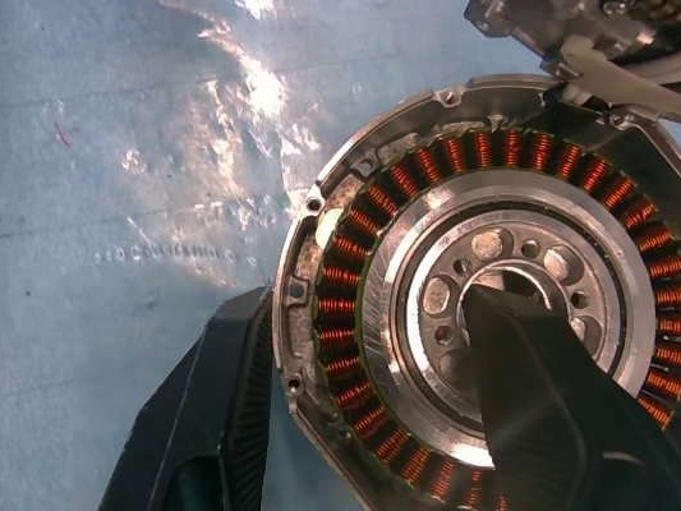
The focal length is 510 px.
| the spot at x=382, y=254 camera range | 10.9 cm. |
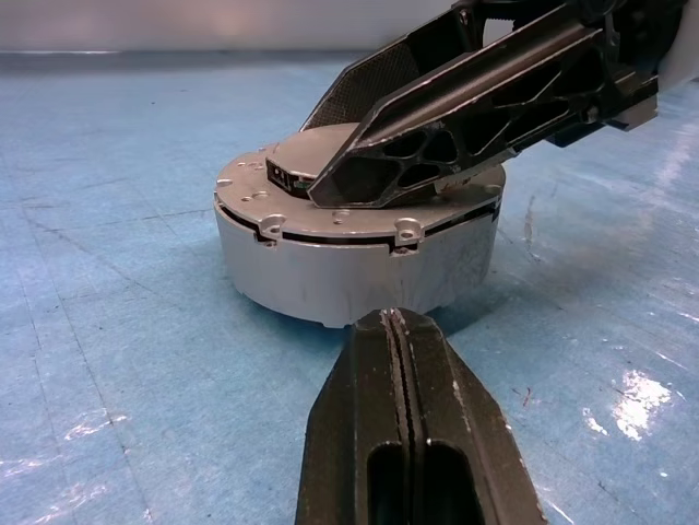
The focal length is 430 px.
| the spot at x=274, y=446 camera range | 10.7 cm. |
